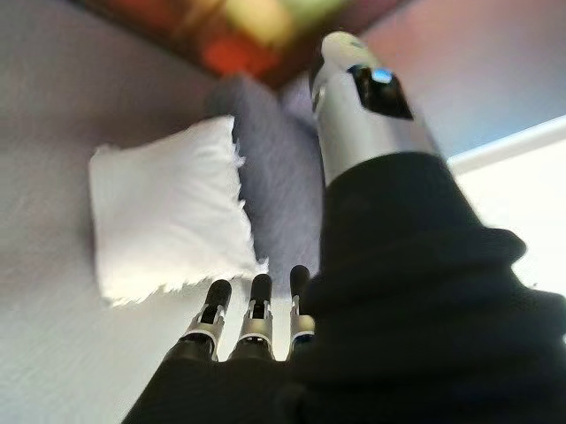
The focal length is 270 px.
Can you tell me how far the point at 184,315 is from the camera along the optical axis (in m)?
0.751

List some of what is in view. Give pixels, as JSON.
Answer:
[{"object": "cushion", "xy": [169, 212]}]
